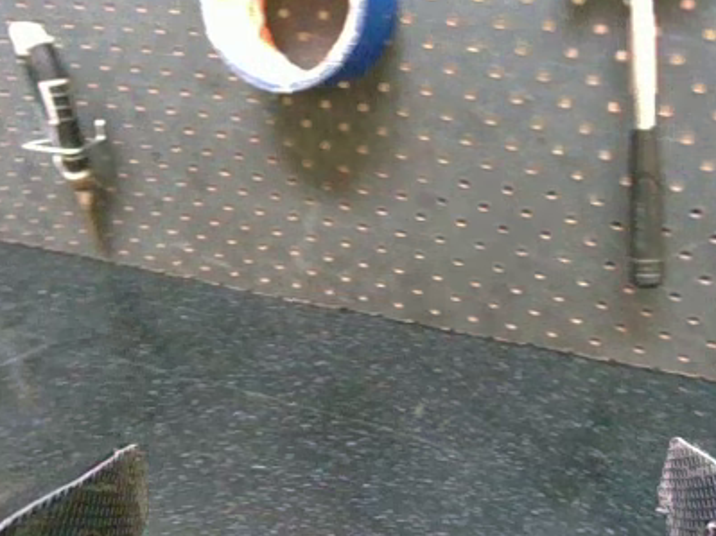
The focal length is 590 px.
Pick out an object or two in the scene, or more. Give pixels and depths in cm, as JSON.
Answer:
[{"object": "hammer", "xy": [643, 124], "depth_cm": 27.5}]

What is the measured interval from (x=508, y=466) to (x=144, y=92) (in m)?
0.335

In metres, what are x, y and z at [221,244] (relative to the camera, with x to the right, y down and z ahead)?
(-0.099, -0.017, 0.440)

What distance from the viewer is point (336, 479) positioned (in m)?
0.290

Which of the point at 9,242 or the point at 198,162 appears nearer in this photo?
the point at 198,162

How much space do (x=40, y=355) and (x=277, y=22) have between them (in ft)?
0.843

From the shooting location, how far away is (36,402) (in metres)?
0.351

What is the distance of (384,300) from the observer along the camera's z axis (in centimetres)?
40.3

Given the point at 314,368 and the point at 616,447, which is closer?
the point at 616,447

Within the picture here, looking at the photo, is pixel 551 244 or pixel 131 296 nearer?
pixel 551 244

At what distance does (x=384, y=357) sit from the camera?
0.373 metres

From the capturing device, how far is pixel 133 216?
0.462 m

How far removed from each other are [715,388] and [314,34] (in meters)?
0.315

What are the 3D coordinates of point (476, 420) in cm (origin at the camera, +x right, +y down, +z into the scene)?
(6.6, 8.4, 32.0)

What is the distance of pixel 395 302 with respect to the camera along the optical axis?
401 millimetres

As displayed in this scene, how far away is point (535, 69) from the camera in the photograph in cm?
30.7

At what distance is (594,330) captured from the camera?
352 millimetres

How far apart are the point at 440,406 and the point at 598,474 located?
0.297 feet
